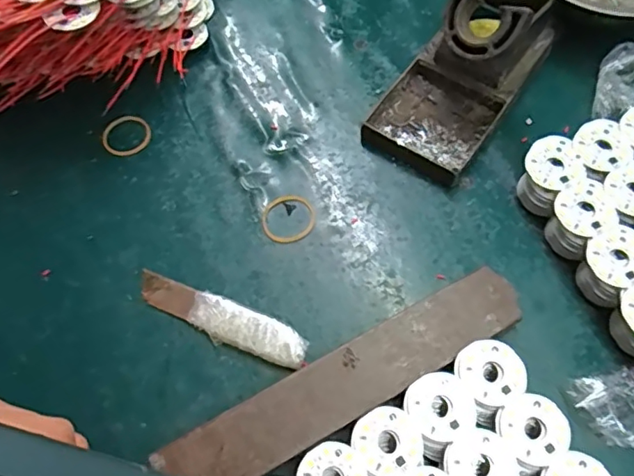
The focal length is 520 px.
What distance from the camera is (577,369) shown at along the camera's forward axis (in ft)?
0.895

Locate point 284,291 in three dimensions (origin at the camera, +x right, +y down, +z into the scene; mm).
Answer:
(-19, 31, 300)

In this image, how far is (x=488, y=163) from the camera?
331 millimetres

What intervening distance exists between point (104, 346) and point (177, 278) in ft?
0.179

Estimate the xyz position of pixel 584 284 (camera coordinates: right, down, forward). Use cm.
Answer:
(14.7, 2.6, 28.8)

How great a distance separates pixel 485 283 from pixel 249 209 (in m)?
0.144

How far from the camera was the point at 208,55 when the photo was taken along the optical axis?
0.374 m

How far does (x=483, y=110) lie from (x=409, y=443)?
0.704 feet

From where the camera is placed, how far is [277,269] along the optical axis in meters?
0.306

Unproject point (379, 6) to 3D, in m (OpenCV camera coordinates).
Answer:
(0.046, -0.171, 0.389)

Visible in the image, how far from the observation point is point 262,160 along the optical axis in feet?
1.104

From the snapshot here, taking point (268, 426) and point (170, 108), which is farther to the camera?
point (170, 108)

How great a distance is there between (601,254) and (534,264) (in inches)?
1.44

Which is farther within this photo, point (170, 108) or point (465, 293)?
point (170, 108)

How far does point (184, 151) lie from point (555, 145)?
227 millimetres

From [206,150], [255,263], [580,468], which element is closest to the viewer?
[580,468]

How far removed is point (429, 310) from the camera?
0.905 ft

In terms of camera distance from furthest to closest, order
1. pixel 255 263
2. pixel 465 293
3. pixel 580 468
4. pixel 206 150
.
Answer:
pixel 206 150 > pixel 255 263 > pixel 465 293 > pixel 580 468

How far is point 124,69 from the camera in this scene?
0.352 metres

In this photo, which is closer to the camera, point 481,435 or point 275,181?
point 481,435

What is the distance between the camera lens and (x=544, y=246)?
30.6 cm

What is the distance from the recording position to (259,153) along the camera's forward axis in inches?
13.33
